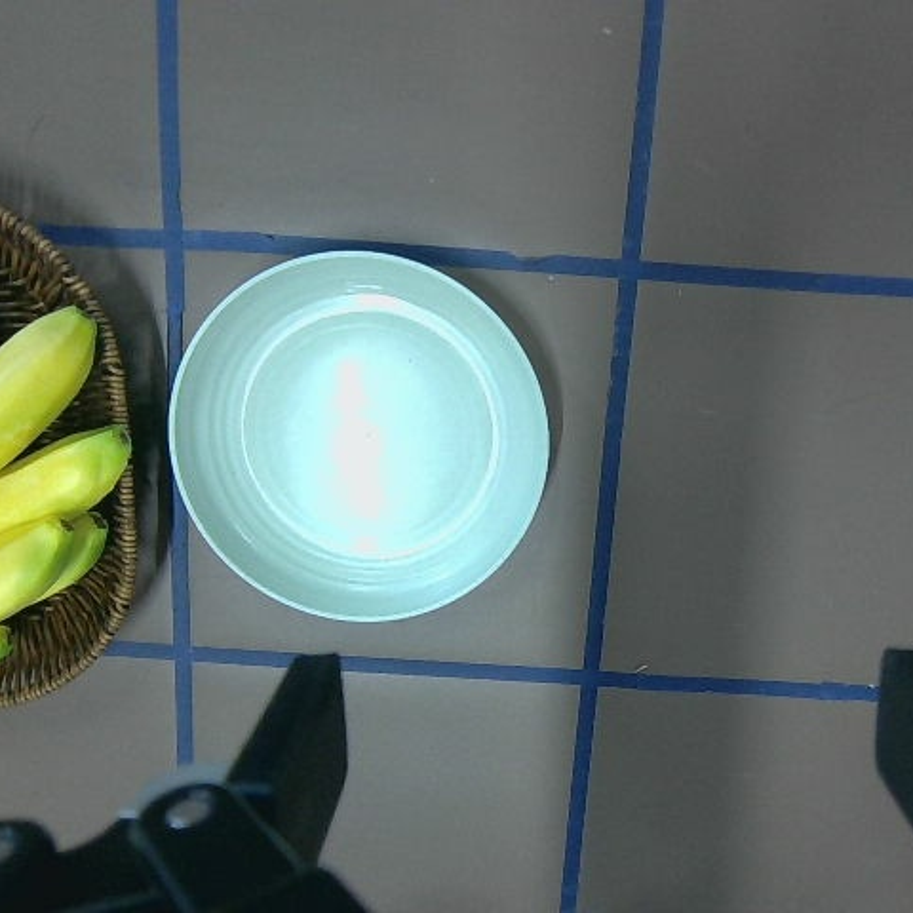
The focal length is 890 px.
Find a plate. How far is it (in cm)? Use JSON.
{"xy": [360, 417], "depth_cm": 47.8}
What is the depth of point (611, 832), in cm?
55.1
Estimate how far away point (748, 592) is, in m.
0.51
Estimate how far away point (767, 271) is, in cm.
46.8
